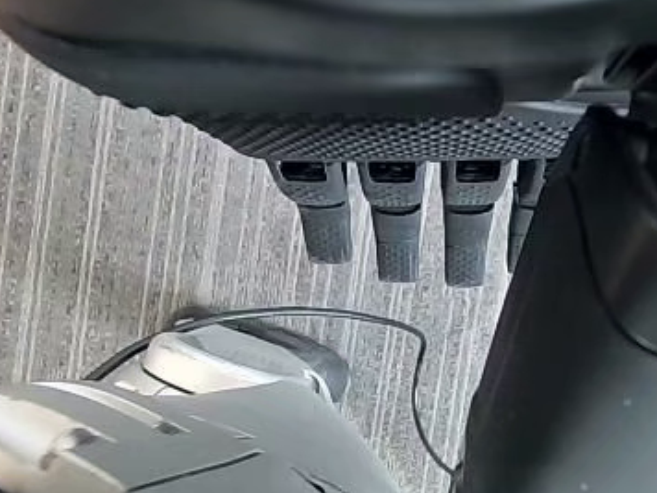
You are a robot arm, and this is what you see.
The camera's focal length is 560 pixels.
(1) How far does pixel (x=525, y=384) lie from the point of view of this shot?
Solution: about 2.7 in
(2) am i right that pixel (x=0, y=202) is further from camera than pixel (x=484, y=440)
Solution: yes
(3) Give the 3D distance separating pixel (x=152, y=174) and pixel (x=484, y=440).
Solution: about 22.7 in
